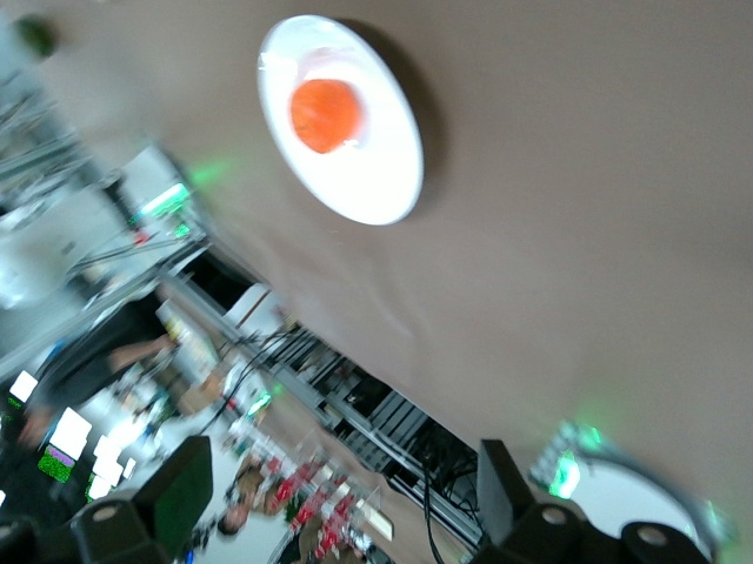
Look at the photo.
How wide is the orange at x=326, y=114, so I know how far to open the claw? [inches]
2.8
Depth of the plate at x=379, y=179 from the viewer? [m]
0.494
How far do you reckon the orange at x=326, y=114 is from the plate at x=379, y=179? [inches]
3.5
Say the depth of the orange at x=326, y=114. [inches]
17.5
